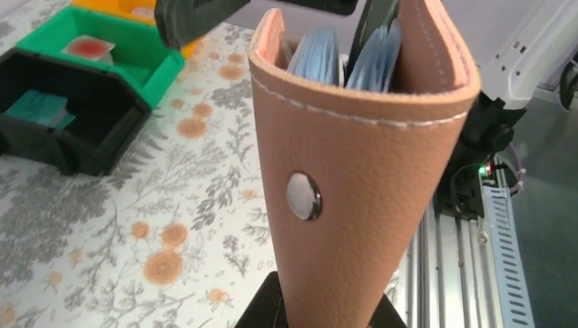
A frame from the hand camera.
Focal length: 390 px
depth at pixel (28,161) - 504mm
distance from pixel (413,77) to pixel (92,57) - 624mm
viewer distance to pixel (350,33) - 798mm
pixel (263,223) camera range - 491mm
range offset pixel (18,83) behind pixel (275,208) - 469mm
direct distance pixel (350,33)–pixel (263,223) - 487mm
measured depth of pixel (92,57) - 585mm
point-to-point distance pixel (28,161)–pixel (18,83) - 110mm
